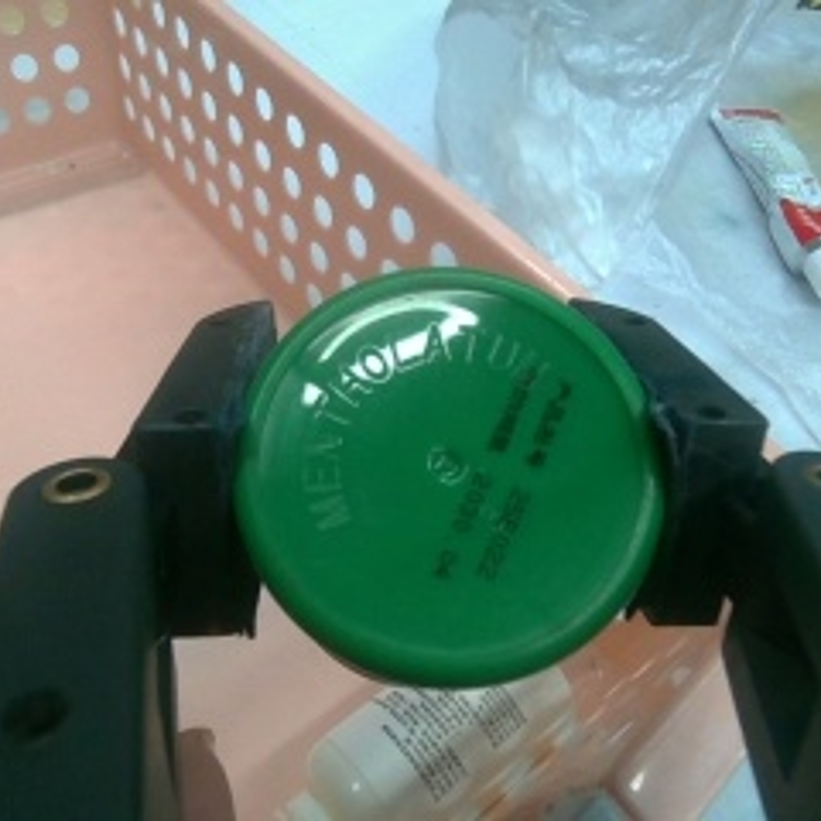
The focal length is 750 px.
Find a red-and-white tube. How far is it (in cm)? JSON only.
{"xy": [809, 230], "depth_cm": 28.2}
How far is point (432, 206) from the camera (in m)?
0.17
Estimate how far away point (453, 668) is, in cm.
7.5
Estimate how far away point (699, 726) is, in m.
0.10
